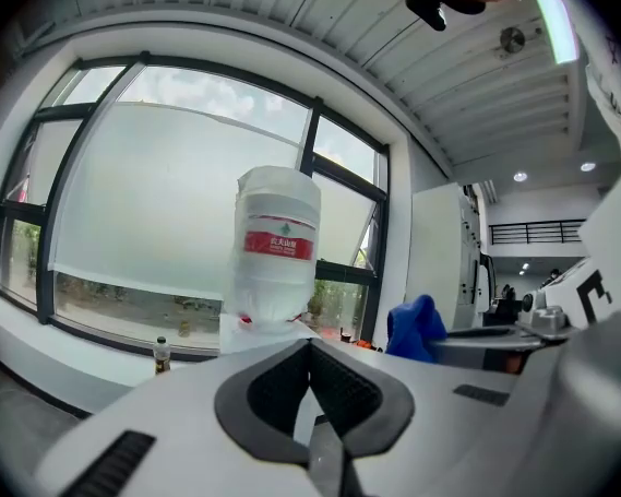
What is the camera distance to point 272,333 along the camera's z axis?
1.349 feet

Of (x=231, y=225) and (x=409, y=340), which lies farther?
(x=231, y=225)

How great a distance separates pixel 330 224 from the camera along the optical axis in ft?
4.428

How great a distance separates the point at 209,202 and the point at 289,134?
0.828m

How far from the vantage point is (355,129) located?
1497 millimetres

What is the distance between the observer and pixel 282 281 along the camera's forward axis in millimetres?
406

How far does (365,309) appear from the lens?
149.8cm

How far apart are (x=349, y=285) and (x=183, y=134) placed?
1824 millimetres

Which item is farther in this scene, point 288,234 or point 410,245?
point 410,245

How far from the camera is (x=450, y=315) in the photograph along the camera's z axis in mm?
873

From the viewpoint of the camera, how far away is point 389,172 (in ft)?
5.249

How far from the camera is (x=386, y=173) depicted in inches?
62.37

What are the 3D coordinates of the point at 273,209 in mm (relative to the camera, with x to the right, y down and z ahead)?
(-94, -101, 412)

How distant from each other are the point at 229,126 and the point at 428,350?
4.807 ft

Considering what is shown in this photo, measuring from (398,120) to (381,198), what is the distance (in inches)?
35.73

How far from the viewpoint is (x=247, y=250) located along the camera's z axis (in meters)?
0.408

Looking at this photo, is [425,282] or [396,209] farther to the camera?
[396,209]

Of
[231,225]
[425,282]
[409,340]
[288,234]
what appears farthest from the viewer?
[425,282]

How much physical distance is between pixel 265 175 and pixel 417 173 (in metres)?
1.724

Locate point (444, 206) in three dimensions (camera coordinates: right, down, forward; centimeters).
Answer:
(102.6, -33.2, 105.3)

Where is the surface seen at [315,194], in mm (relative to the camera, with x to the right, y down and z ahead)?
(16, -160, 483)

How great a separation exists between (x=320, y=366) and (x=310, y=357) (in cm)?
1.1

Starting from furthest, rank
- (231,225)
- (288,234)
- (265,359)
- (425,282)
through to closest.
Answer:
(425,282), (231,225), (288,234), (265,359)
